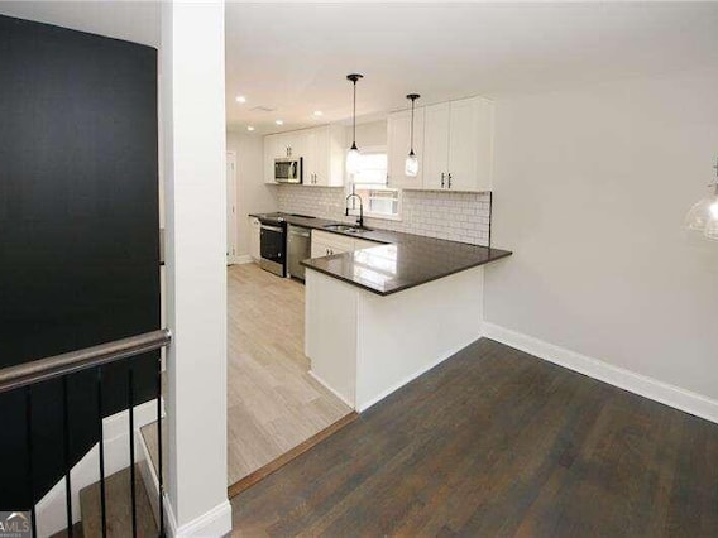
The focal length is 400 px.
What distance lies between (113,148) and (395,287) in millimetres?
1844

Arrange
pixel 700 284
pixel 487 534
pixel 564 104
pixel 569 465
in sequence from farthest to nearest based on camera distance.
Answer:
pixel 564 104 > pixel 700 284 > pixel 569 465 > pixel 487 534

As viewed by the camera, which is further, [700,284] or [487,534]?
[700,284]

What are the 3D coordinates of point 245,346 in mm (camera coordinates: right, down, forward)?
(-1052, 724, 3697)

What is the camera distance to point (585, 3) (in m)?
1.83

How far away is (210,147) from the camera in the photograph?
5.20 feet

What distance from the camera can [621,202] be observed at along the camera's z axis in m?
3.04

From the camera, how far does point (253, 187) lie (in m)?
7.21

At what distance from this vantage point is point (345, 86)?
3.37 meters

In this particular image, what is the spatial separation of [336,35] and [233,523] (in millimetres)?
2572

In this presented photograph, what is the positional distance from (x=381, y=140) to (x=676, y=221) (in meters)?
3.41

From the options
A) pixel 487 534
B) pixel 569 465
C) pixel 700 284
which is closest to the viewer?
pixel 487 534

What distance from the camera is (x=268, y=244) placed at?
6561 millimetres

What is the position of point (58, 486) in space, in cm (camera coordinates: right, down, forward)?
(-181, 131, 239)

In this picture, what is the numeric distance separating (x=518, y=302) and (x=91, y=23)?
12.3ft

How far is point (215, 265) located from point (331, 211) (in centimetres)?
467

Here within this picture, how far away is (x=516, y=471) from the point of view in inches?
87.5

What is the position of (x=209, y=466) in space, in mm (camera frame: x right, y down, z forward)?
(-660, 872, 1750)

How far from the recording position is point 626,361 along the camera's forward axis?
3148 mm

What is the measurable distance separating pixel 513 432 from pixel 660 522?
0.80 metres

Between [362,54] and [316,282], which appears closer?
[362,54]

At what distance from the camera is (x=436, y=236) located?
4.52 metres
